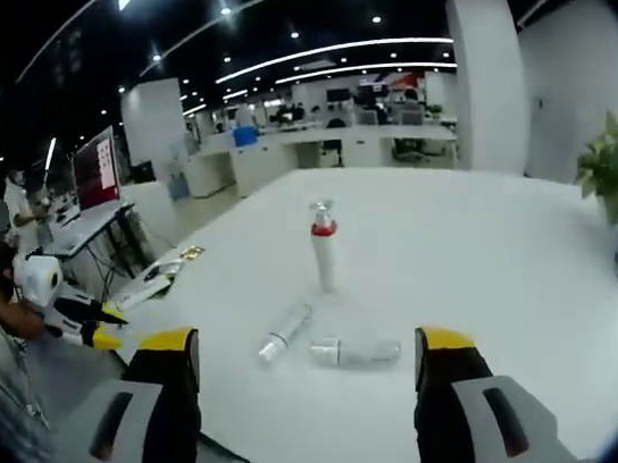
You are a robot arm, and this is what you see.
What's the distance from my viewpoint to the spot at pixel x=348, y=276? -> About 45 centimetres.
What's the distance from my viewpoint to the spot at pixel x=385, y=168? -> About 107 centimetres.
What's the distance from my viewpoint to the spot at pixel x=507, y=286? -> About 33 centimetres.
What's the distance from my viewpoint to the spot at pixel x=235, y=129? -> About 295 centimetres.
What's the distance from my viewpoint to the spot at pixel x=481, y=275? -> About 37 centimetres.
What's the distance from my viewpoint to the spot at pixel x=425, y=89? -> About 442 centimetres.
